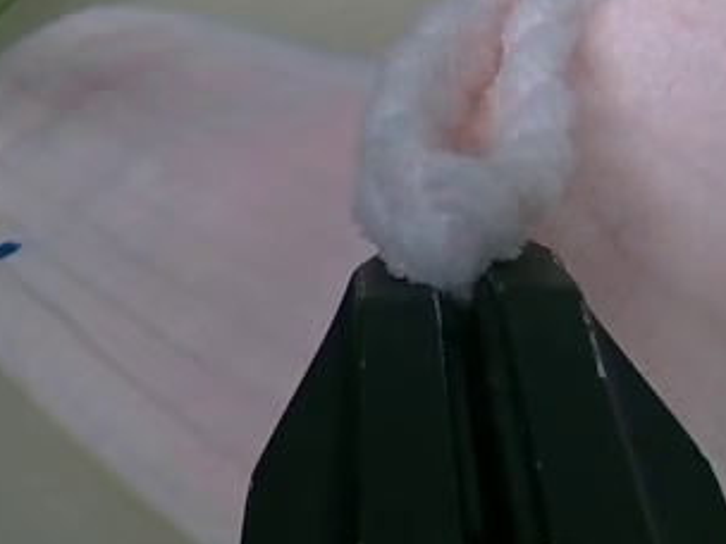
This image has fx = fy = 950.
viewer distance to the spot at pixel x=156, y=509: 200 mm
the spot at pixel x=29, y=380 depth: 240 mm
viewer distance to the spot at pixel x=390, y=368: 70 mm
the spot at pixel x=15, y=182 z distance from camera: 296 mm
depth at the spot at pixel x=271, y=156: 245 mm
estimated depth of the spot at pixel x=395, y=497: 62 mm
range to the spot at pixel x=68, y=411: 228 mm
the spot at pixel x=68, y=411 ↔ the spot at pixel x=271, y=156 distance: 80 mm
